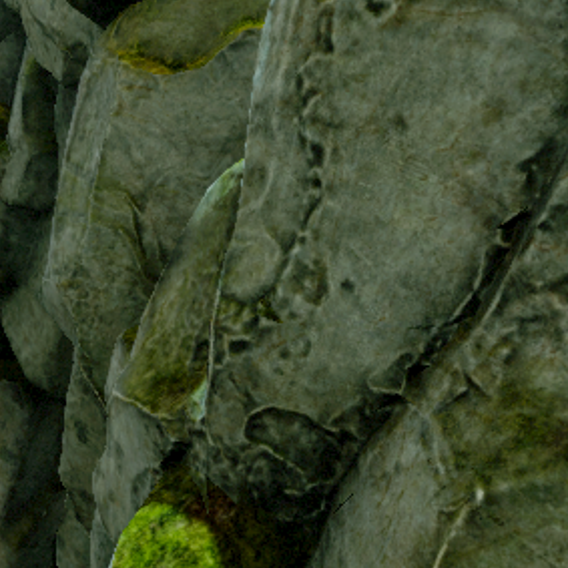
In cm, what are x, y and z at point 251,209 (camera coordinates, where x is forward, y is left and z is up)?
(294, 16, 34)

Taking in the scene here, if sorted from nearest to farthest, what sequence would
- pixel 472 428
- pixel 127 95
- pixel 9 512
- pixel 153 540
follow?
pixel 472 428, pixel 153 540, pixel 127 95, pixel 9 512

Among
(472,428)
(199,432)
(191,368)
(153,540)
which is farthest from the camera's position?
(191,368)

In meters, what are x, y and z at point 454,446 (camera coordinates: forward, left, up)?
(2.31, -0.58, -0.57)

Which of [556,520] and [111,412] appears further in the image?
[111,412]

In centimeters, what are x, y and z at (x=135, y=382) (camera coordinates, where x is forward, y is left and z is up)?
(347, 83, -54)

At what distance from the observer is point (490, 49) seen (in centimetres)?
244

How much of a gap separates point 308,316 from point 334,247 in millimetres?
320

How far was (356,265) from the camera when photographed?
2.72 metres

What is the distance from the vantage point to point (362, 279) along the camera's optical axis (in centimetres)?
272

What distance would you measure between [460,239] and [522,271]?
0.99 ft

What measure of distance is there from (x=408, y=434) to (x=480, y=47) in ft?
4.82

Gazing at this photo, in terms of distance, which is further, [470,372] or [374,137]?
[374,137]

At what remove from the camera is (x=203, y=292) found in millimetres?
3524

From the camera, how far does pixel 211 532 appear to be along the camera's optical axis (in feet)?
9.51

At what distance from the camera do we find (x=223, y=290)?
2.98 meters

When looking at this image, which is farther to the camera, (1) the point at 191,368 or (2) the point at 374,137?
(1) the point at 191,368

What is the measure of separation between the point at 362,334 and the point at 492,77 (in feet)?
3.59

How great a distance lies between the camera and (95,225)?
5660 millimetres

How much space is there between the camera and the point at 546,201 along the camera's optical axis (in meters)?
2.22

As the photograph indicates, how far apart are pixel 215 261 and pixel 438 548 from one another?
1.91 metres

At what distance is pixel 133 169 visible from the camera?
5688mm

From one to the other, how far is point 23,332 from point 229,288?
419 inches
